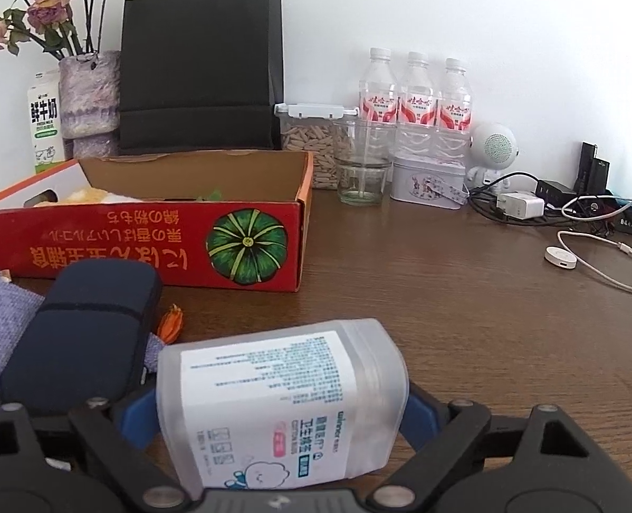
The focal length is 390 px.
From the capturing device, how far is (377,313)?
27.7 centimetres

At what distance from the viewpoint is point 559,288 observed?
1.093 ft

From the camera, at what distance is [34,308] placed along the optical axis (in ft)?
0.612

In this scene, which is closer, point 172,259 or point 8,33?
point 172,259

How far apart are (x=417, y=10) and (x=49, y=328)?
0.672m

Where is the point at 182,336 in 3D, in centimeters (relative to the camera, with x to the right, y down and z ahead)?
(-8.5, 5.0, 23.7)

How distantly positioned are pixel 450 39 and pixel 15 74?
35.33 inches

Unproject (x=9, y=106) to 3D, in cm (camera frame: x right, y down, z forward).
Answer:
(-69.1, -37.1, 65.2)

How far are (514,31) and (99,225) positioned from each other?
69.6cm

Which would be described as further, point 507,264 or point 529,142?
point 529,142

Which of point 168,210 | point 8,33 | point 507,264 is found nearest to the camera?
point 168,210

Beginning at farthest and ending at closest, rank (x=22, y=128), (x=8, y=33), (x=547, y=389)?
(x=22, y=128) → (x=8, y=33) → (x=547, y=389)

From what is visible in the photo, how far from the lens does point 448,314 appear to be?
281 millimetres

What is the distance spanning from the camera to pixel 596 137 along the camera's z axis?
1.946ft

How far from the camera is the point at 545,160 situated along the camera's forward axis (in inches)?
24.73

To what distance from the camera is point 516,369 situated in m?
0.224

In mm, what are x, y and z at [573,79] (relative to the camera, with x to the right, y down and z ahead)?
(482, -335, 558)

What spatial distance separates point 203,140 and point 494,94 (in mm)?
496

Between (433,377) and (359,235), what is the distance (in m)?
0.220

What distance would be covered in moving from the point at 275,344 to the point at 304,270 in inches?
8.62

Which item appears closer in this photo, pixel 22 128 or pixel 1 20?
pixel 1 20

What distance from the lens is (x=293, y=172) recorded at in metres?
0.479

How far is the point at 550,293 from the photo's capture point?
1.055 ft
